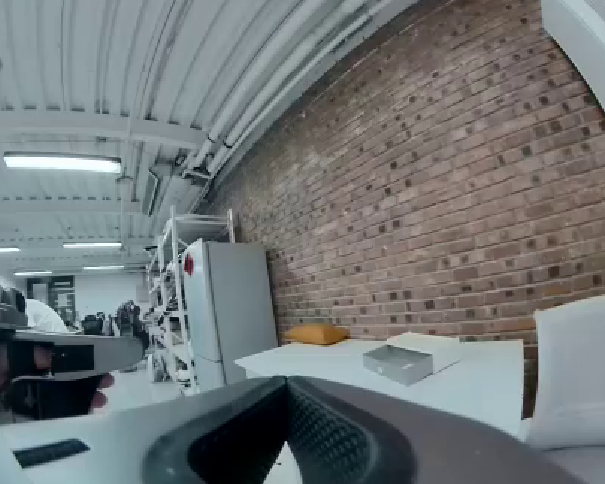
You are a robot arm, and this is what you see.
The camera sees the surface at (236, 299) at a depth of 1.5 m.
Going straight from the surface at (306, 398) to the surface at (256, 212) covers 2.1 m.
Of the surface at (256, 212) and the surface at (422, 165), the one in front from the camera's view is the surface at (422, 165).
Comparing the surface at (401, 215) with the surface at (306, 398), the nearer to the camera is the surface at (306, 398).
The surface at (290, 85) is at a depth of 1.5 m.
The scene depth at the surface at (289, 127) is 1.8 m.
